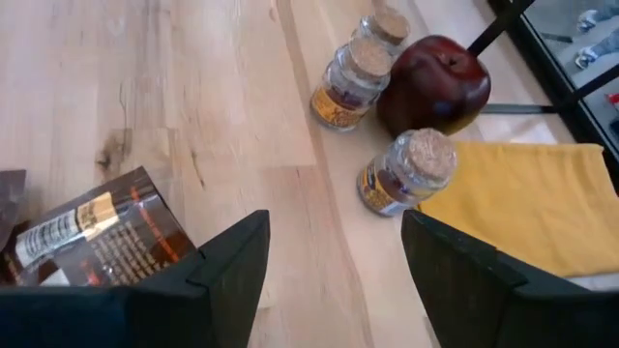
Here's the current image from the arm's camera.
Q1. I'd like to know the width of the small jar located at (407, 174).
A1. roughly 0.037 m

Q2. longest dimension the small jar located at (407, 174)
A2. roughly 0.064 m

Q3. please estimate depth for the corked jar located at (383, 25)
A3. roughly 0.214 m

